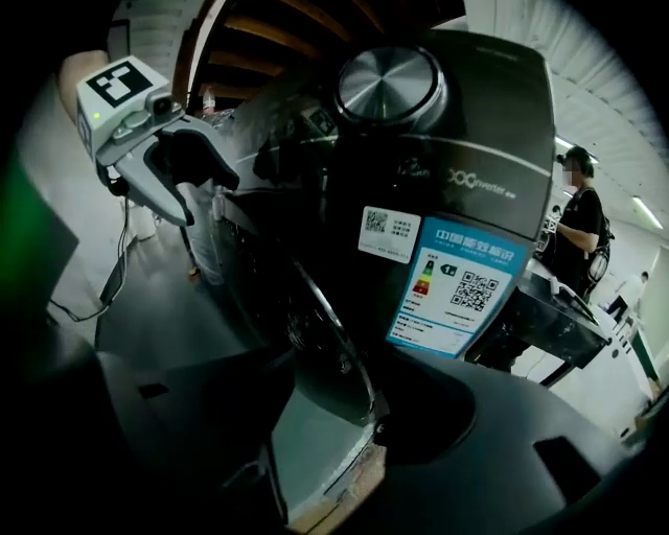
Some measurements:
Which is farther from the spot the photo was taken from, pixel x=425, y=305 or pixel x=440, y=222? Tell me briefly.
Pixel x=425, y=305, I'd say.
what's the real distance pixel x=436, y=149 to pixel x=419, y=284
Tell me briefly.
roughly 8.7 cm
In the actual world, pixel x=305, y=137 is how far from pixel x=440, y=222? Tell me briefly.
I get 12.5 cm.
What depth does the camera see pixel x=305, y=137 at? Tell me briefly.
It's 11.0 cm away.
